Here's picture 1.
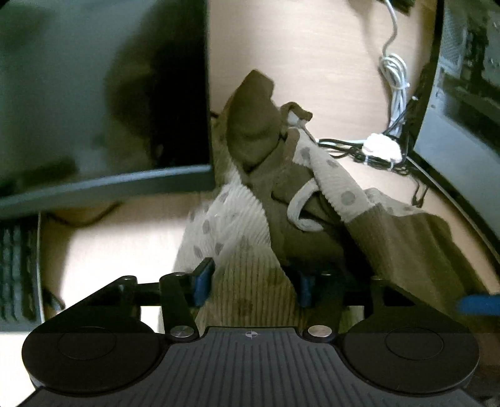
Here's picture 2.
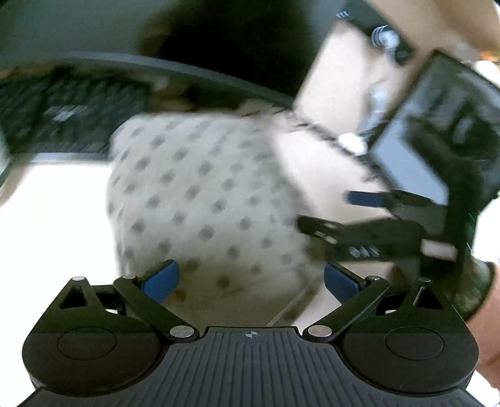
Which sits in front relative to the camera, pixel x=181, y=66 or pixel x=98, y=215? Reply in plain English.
Pixel x=98, y=215, it seems.

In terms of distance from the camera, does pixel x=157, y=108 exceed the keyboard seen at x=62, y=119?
yes

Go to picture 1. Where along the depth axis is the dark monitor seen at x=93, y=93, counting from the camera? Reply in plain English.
I'd estimate 106 millimetres.

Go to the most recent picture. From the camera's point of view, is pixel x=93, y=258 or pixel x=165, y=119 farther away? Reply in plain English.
pixel x=165, y=119

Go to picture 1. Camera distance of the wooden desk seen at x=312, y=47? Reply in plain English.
The depth is 281 millimetres.

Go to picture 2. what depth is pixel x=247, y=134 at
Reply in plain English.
Roughly 236 millimetres from the viewpoint.

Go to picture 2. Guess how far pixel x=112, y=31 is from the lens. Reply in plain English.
I'd estimate 167 millimetres.

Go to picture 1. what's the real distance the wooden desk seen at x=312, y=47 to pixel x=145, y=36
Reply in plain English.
About 281 millimetres.

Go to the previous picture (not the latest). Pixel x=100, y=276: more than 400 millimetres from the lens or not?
no

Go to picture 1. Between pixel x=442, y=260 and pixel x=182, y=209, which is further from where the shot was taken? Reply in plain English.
That's pixel x=182, y=209.

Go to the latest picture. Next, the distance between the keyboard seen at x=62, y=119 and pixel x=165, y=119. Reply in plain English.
Best guess: 126 millimetres.

